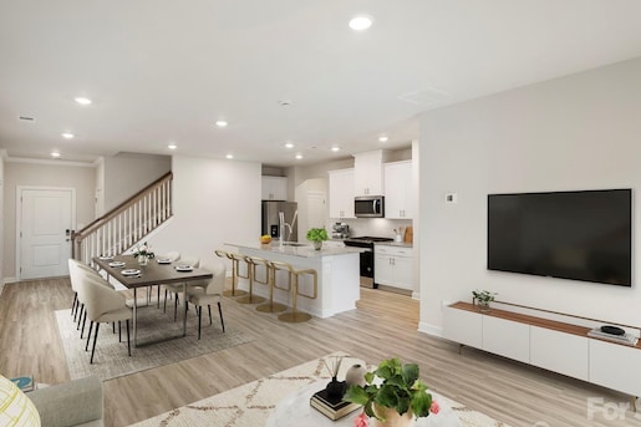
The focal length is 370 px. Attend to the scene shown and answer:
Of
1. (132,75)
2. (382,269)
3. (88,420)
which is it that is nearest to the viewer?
(88,420)

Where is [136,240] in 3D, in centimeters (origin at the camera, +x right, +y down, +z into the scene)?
(-379, 55, 765)

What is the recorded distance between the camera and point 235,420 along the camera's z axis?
2713mm

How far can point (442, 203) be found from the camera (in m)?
4.36

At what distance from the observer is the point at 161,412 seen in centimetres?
281

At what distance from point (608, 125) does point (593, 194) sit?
597mm

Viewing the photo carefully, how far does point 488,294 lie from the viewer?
12.7 ft

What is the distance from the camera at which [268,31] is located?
2.47 m

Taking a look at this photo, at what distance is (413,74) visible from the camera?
3.24 metres

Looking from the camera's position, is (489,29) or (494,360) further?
(494,360)

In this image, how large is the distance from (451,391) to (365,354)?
1.03 metres

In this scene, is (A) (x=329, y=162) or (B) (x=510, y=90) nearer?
(B) (x=510, y=90)

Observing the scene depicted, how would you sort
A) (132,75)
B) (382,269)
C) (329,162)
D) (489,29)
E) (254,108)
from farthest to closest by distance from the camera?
(329,162), (382,269), (254,108), (132,75), (489,29)

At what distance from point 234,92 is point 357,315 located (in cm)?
344

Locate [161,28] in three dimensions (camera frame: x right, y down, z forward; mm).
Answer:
(-1048, -1222, 2415)

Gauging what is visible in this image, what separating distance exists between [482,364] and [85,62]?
4445mm

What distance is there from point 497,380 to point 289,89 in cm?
329

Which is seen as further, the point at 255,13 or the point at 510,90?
the point at 510,90

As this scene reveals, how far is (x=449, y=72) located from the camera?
3.23 meters

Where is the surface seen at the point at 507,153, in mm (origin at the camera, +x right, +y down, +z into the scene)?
(1898, -612, 3792)

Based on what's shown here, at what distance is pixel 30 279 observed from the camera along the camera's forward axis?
8.14 metres

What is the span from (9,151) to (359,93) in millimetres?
7331

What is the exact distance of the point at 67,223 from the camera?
8.65m
